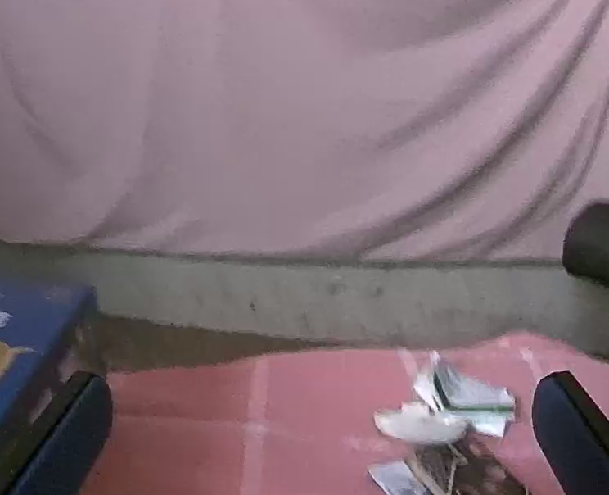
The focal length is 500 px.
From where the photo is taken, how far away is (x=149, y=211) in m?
1.086

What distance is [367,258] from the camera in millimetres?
1158

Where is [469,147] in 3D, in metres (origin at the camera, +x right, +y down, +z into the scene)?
(0.362, -0.217, 1.047)

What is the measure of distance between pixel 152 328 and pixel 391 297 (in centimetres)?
60.5

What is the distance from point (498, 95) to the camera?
3.328 feet

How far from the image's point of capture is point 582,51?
0.980 metres

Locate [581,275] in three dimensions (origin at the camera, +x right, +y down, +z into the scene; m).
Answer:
(0.405, 0.044, 0.656)

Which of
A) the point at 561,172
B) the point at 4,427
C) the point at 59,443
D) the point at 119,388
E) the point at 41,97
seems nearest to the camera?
the point at 59,443

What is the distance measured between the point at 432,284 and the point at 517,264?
229 mm

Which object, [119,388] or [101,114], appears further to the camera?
[101,114]

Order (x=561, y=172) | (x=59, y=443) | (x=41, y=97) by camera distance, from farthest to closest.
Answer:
1. (x=561, y=172)
2. (x=41, y=97)
3. (x=59, y=443)

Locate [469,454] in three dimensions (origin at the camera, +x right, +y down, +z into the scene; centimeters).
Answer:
(9.2, 11.7, 25.6)

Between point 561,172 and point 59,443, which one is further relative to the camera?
point 561,172

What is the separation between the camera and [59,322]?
0.671 feet

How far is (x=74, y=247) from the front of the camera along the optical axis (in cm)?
115.5

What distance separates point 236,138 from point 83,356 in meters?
0.865

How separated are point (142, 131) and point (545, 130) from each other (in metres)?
0.901

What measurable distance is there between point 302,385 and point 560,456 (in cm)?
23.5

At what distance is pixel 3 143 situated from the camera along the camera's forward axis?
38.31 inches

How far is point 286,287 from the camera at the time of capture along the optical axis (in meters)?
1.215

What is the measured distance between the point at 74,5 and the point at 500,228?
1.082 m

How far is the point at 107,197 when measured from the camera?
1.056 m
